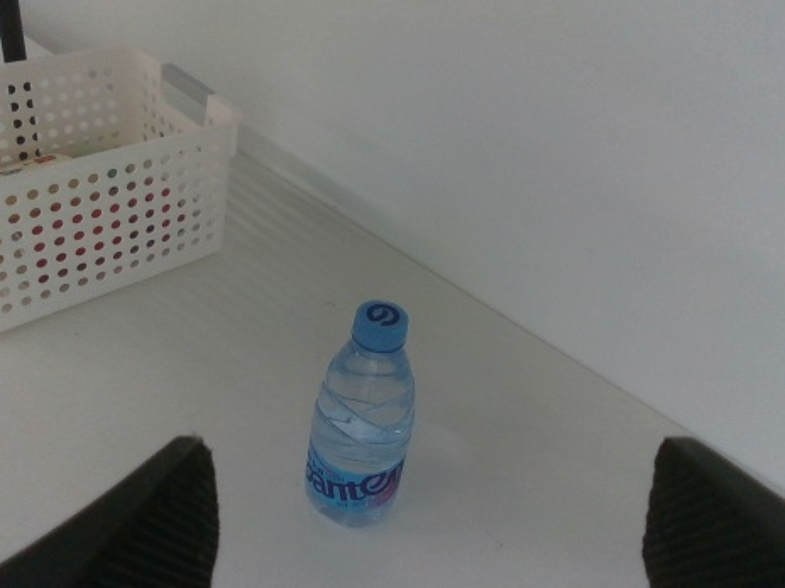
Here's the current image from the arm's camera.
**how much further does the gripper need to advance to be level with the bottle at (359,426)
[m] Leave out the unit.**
0.293

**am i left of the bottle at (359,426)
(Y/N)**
N.

